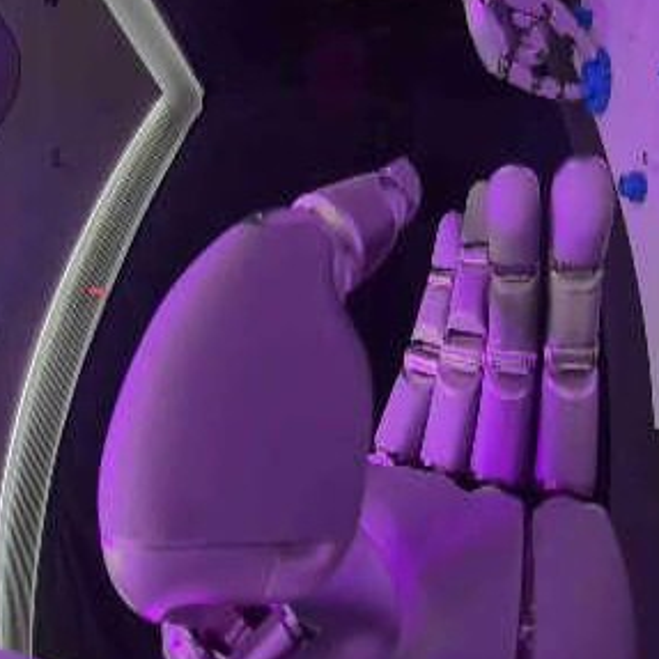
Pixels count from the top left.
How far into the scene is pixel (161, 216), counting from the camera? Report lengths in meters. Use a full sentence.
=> The z-distance from the camera to pixel (161, 216) is 1.425 meters.
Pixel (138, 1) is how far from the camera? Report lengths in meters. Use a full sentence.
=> The range from the camera to pixel (138, 1) is 1.182 meters.
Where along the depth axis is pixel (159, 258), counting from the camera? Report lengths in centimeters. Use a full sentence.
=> From where the picture was taken, pixel (159, 258) is about 131.9 centimeters away.
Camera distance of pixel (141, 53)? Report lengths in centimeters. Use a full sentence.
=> The camera is separated from pixel (141, 53) by 130.0 centimeters.
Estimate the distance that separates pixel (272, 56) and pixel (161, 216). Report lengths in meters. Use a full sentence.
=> As the crow flies, pixel (272, 56) to pixel (161, 216) is 0.876 meters.
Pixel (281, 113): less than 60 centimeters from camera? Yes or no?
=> no
